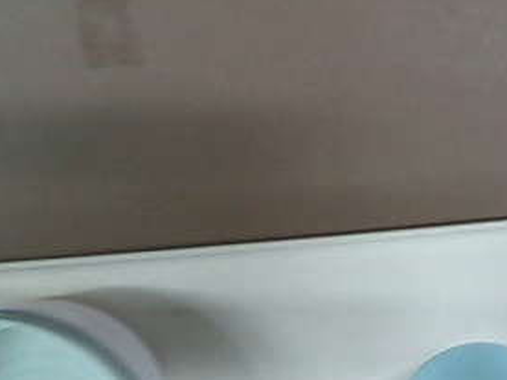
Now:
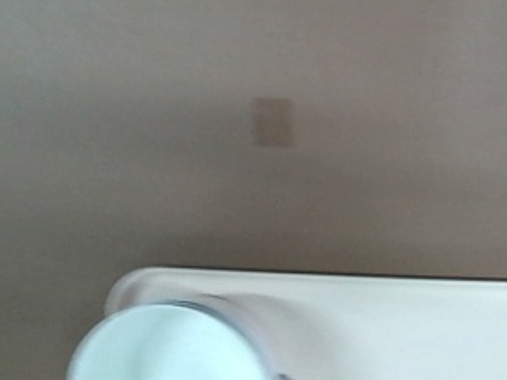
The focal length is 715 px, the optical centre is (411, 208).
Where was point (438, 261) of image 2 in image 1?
[376, 208]
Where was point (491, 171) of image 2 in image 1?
[437, 70]
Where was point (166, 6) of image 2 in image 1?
out of view
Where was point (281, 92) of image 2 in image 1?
out of view
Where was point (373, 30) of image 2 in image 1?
out of view
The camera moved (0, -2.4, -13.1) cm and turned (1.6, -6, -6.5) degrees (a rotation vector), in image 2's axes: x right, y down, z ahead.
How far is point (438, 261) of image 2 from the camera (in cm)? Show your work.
In image 1: (376, 208)
Lens distortion: small
Without the rotation = (376, 208) rotated by (-1.6, 6, 6.5) degrees = (450, 228)
Parallax in y = 228 - 261 = -33 px
Pixels from centre = 228 - 208 = 20 px
Depth = (focal length × move down - pixels from centre × move ahead) / parallax = (715 × (-2.4) - 20 × (-13.1)) / (-33) = (-1716 - (-262)) / (-33) = -1454 / (-33) = 44.1 cm
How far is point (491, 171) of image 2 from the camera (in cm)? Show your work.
In image 1: (437, 70)
Lens distortion: small
Without the rotation = (437, 70) rotated by (-1.6, 6, 6.5) degrees = (527, 97)
Parallax in y = 97 - 171 = -74 px
Pixels from centre = 97 - 208 = -111 px
Depth = (focal length × move down - pixels from centre × move ahead) / parallax = (715 × (-2.4) - (-111) × (-13.1)) / (-74) = (-1716 - 1454.1) / (-74) = -3170.1 / (-74) = 42.8 cm
